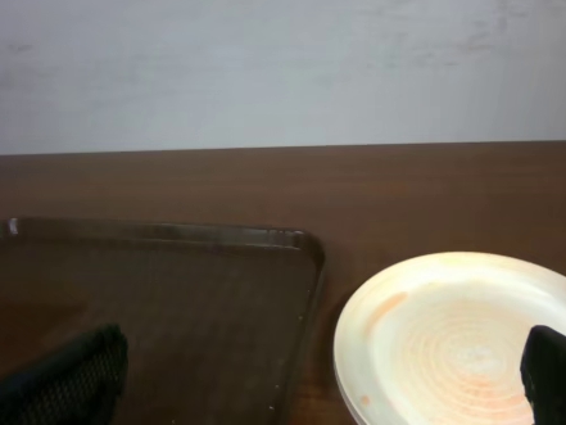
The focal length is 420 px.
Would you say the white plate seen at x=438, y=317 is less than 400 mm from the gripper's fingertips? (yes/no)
yes
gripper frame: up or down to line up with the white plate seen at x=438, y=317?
down
